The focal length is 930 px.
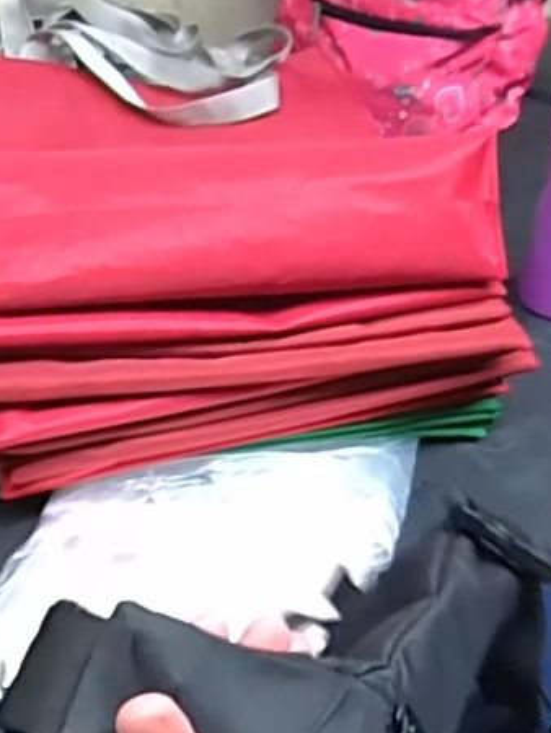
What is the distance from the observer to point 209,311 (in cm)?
60.3

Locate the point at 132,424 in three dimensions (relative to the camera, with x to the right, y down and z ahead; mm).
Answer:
(-93, 38, 611)

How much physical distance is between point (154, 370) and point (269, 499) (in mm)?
121

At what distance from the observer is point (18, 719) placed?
0.256 meters

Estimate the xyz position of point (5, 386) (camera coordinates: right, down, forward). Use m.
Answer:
(-0.163, 0.013, 0.565)

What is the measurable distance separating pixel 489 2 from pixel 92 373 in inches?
28.15

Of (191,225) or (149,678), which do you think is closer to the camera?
(149,678)

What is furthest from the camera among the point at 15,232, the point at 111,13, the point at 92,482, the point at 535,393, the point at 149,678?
the point at 111,13

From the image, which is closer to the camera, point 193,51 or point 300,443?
point 300,443

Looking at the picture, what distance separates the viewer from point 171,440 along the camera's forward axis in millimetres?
626

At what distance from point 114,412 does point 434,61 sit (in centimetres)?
67.8

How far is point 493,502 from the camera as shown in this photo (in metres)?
0.671

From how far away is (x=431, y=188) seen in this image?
2.101ft

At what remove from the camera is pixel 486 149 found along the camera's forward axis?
26.13 inches

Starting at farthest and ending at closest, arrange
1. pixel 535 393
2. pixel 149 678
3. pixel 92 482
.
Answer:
pixel 535 393 → pixel 92 482 → pixel 149 678

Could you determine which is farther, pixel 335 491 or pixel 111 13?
pixel 111 13

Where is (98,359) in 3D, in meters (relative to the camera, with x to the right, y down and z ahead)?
(-0.111, -0.004, 0.588)

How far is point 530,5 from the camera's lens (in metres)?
1.099

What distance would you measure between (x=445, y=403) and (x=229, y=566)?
221mm

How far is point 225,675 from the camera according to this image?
256 millimetres

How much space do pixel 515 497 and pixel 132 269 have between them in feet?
1.054

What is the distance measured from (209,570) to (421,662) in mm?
319

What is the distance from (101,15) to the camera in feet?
2.922
